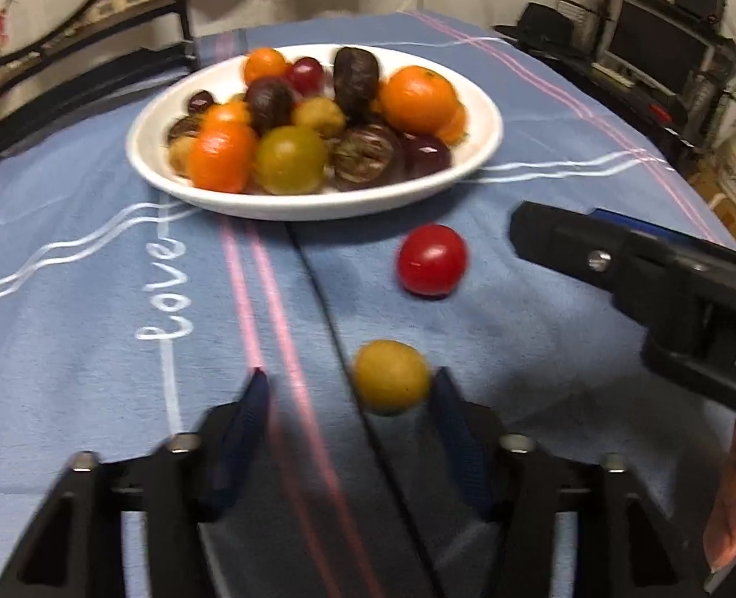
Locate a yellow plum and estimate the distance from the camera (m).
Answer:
[391,377], 0.108 m

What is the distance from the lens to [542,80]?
32.2 cm

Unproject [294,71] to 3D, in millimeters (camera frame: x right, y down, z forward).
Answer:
(-54, -176, 226)

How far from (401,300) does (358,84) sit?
11.6 cm

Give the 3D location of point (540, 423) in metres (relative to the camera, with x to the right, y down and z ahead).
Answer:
(0.070, 0.050, 0.123)

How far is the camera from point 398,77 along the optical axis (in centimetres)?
15.9

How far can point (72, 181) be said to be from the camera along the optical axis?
7.91 inches

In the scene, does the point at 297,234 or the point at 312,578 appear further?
the point at 297,234

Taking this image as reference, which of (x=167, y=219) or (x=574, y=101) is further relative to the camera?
(x=574, y=101)

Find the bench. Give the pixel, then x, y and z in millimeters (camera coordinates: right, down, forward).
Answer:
(68, 313), at (-157, 9, 135)

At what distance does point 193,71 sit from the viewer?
260 mm

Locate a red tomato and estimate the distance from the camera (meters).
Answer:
(432, 260), 0.140 meters

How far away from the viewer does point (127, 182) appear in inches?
7.63

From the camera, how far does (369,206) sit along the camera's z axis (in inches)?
5.91

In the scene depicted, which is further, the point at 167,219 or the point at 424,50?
the point at 424,50

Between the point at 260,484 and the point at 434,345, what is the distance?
0.283 ft

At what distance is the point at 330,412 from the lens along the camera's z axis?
124 millimetres

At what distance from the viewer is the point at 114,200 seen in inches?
7.21

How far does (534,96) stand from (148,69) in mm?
418

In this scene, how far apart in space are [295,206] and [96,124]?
331mm
